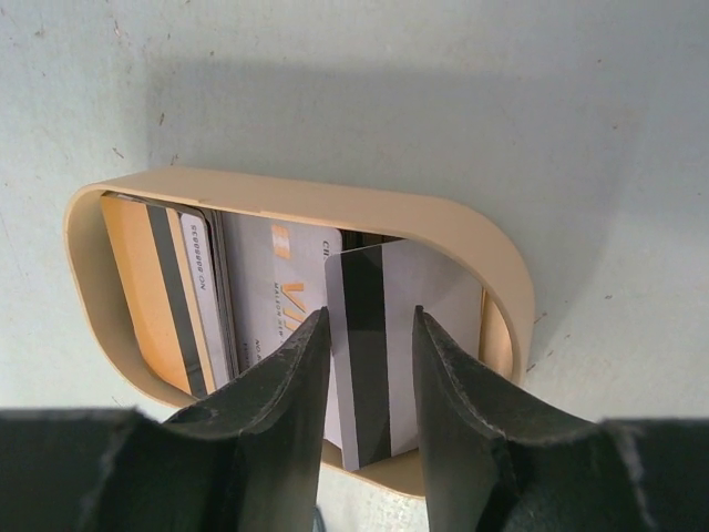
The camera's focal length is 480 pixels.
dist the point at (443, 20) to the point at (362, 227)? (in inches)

Around 2.7 inches, point to point.

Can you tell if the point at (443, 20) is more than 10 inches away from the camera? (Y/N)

N

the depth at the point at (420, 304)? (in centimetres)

About 14.9 centimetres.

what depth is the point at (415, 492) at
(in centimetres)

The camera is 16.6 centimetres from the point at (415, 492).

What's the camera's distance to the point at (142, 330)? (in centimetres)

It's 21.7 centimetres away.

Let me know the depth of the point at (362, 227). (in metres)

About 0.131 metres.

